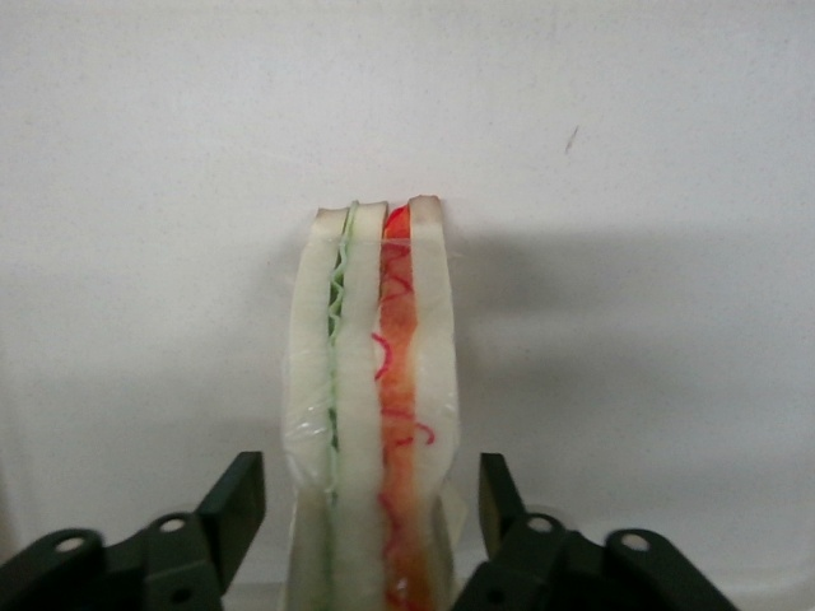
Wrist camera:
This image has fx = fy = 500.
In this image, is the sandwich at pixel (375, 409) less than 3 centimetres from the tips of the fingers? No.
